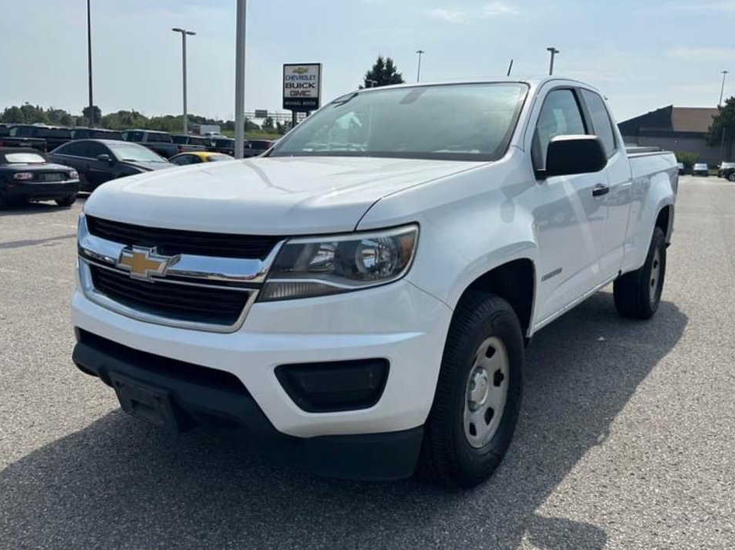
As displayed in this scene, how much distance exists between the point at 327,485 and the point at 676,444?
1.82 m

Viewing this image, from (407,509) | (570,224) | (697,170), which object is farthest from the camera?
(697,170)

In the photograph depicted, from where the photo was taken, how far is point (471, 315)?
275 centimetres

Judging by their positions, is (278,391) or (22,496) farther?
(22,496)

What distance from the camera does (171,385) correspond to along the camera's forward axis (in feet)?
8.19

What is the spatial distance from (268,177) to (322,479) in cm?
138

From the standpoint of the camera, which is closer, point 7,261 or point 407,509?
point 407,509

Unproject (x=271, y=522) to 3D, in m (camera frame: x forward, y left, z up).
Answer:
(2.75, 0.39, -1.00)

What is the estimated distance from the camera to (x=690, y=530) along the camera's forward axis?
8.99 feet

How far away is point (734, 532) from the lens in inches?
108

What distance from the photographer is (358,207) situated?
93.8 inches

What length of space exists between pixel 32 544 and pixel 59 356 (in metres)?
2.31

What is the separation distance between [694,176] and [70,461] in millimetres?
65614

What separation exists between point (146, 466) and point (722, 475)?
106 inches

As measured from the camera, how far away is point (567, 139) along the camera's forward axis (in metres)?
3.32

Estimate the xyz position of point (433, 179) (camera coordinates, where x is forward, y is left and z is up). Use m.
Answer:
(2.75, -0.27, 0.39)

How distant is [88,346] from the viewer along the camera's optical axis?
291cm

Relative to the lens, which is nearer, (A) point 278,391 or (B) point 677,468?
(A) point 278,391

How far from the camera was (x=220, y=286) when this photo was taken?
2.43 metres

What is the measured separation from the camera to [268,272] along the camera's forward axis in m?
2.35

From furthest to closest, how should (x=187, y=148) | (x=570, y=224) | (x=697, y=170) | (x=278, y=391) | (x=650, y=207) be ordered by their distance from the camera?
(x=697, y=170), (x=187, y=148), (x=650, y=207), (x=570, y=224), (x=278, y=391)

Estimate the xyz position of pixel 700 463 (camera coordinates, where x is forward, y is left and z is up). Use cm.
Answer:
(332, -160, -91)

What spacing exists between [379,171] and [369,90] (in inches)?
67.6
